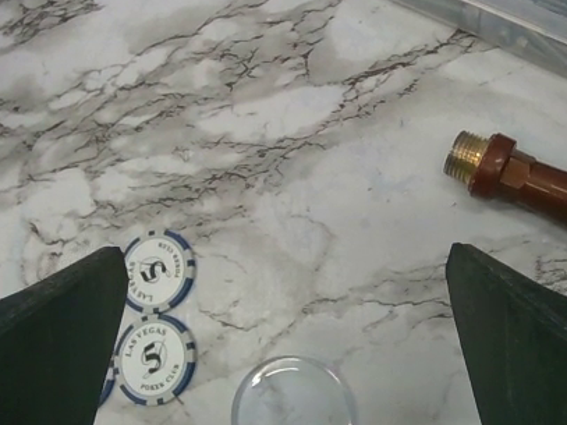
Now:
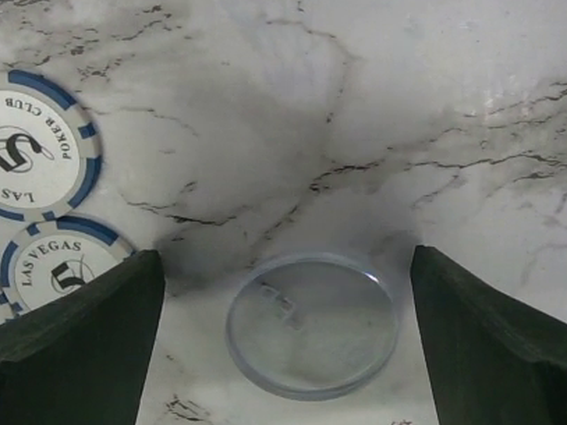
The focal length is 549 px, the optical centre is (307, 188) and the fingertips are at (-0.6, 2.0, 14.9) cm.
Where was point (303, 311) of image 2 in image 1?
[286, 401]
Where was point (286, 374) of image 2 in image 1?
out of view
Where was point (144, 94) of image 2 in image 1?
[224, 247]
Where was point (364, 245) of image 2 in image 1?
[331, 355]
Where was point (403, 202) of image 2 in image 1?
[358, 326]
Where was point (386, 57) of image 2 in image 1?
[350, 236]
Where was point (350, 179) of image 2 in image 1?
[326, 307]
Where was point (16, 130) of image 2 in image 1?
[157, 259]
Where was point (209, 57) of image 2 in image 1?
[260, 231]
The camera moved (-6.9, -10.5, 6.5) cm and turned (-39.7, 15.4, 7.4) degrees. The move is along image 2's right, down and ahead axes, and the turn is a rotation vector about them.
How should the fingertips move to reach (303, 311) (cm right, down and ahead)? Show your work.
Same point in image 1: (286, 401)
Lens distortion: small
With the camera's turn undone = (286, 401) rotated by (39.7, -15.4, -7.4) degrees = (132, 15)
Disparity in y = 15 − 311 = -296 px
Pixels from centre = 15 − 188 = -173 px
Depth = (focal length × move down − pixels from centre × move ahead) / disparity = (549 × (-10.5) − (-173) × 6.5) / (-296) = (-5764.5 − (-1124.5)) / (-296) = -4640 / (-296) = 15.7 cm
Right of the camera = (x − centre x) × depth / focal length = (303 − 307) × 15.7 / 549 = -0.1 cm
Down from the camera = (y − centre y) × depth / focal length = (311 − 188) × 15.7 / 549 = 3.5 cm
Offset = (right, down, depth) − fingertips = (-0.1, 3.5, 15.7) − (-0.6, 2.0, 14.9) = (0.5, 1.5, 0.8) cm
Between the fingers? maybe
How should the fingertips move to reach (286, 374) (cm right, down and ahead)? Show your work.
Same point in image 1: out of view, so can't triangulate
Depth ≈ 16.9 cm
Right of the camera = (x − centre x) × depth / focal length = (286 − 307) × 16.9 / 549 = -0.6 cm
Down from the camera = (y − centre y) × depth / focal length = (374 − 188) × 16.9 / 549 = 5.7 cm
Offset = (right, down, depth) − fingertips = (-0.6, 5.7, 16.9) − (-0.6, 2.0, 14.9) = (0.0, 3.7, 2.0) cm
Between the fingers? no
